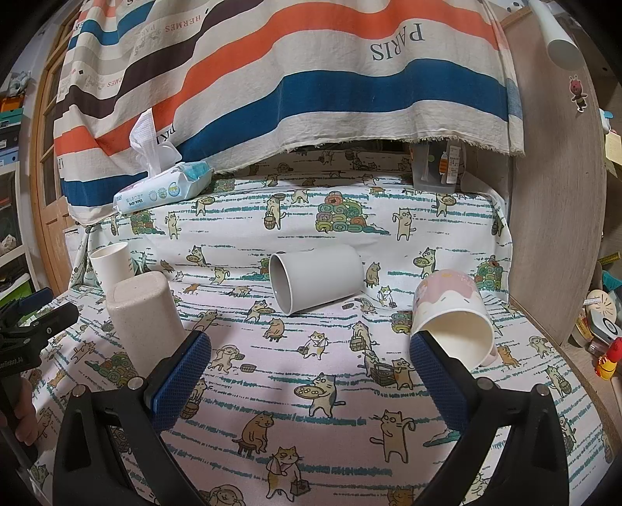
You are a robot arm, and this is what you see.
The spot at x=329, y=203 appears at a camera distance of 13 inches.
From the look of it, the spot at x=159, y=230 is 15 inches from the camera.
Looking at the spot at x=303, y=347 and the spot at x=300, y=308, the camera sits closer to the spot at x=303, y=347.
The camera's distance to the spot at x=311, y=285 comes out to 11 inches.
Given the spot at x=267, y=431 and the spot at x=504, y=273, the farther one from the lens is the spot at x=504, y=273.
